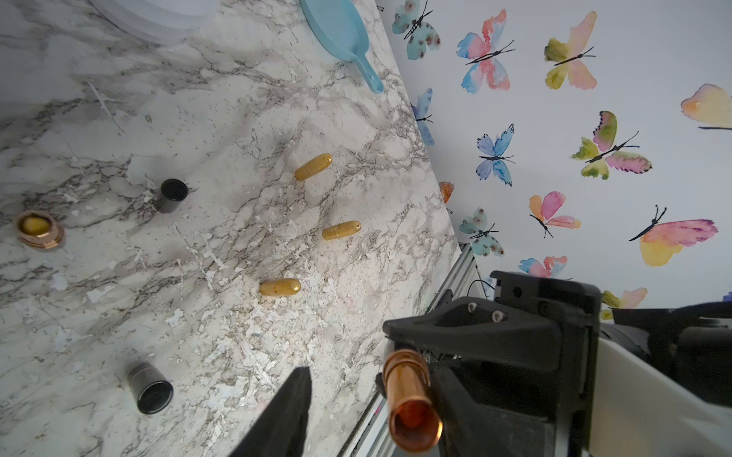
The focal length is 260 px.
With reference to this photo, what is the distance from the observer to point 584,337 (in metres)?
0.119

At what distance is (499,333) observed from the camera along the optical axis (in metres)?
0.122

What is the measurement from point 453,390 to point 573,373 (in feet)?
0.238

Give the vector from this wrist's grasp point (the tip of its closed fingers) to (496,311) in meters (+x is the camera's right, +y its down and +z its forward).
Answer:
(0.069, -0.010, 0.044)

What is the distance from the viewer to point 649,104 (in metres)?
0.480

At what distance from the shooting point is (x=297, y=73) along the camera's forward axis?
40.6 cm

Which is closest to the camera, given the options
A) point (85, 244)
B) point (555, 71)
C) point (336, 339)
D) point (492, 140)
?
point (85, 244)

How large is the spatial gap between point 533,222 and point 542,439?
0.682 meters

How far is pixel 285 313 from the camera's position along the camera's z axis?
33.4cm

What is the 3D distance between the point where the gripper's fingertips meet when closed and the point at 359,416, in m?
0.372

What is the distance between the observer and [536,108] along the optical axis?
0.578 m

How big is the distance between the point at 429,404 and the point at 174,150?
0.321m

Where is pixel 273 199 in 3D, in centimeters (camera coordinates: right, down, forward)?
(-12.9, -4.2, 34.4)

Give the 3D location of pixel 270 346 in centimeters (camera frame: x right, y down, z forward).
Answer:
(-12.1, 13.0, 31.4)

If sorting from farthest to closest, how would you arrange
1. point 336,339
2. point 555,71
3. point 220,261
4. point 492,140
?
point 492,140 > point 555,71 > point 336,339 > point 220,261

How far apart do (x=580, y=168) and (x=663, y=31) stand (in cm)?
23.6

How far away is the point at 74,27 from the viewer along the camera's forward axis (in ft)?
0.755

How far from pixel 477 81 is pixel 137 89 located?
2.126 feet

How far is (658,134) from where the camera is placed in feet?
1.601

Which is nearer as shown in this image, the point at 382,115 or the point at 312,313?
the point at 312,313

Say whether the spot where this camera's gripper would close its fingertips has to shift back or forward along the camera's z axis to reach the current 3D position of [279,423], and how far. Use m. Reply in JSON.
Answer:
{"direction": "back", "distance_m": 0.029}

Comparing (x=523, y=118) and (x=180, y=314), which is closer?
(x=180, y=314)

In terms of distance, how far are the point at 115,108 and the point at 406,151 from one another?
0.504 meters

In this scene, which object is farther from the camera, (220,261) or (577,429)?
(220,261)

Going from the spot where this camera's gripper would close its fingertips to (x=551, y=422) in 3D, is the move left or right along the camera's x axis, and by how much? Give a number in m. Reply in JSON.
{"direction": "right", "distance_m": 0.079}

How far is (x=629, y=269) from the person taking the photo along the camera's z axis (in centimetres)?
59.9

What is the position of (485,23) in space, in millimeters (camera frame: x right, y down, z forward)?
(257, -436, 568)
